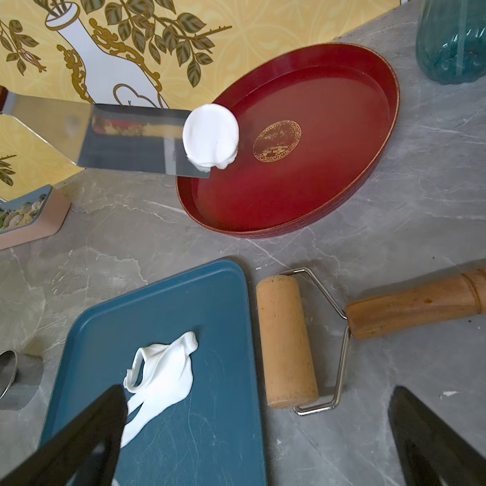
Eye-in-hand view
Q1. Determine whether the gripper is lined up with the small white dumpling wrapper at pixel (210, 130) to a tolerance of 3 centimetres.
A1. no

Q2. Determine the axial distance between the fingertips and the round red tray at pixel (313, 105).
A2. 35.7 centimetres

Q3. how much left or right till im lined up with the blue tray at pixel (199, 444)
A3. left by 4.7 centimetres

Q4. Determine the vertical component, in the gripper camera image, of the blue tray at pixel (199, 444)'s offset from the gripper's pointing line.
A4. down by 16.6 centimetres

Q5. Compute the up-down displacement of the round red tray at pixel (313, 105) from the gripper's pointing axis in the end effector's frame.
A5. up by 7.9 centimetres

Q6. distance left right from fingers to the round red tray at pixel (313, 105)?
A6. right by 8.1 centimetres

